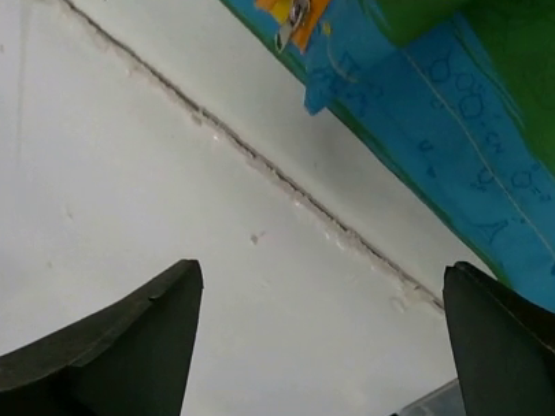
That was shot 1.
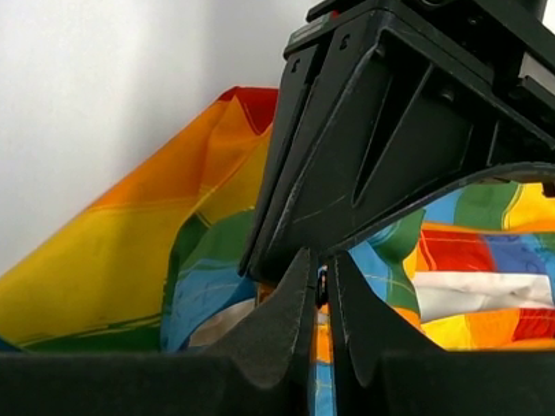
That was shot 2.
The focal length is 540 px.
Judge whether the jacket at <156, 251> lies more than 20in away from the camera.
no

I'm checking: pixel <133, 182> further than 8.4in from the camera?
yes

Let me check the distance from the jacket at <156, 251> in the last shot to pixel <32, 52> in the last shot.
around 4.9in

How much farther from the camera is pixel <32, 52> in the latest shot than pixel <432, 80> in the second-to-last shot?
4.2in

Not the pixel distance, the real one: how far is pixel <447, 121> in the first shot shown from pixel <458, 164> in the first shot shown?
around 0.7in

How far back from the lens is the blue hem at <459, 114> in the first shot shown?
around 7.6in

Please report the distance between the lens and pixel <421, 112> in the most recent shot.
around 6.6in

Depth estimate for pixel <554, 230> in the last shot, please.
around 16.9in

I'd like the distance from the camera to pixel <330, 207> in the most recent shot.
around 6.3in

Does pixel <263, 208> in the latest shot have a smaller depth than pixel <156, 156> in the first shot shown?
yes

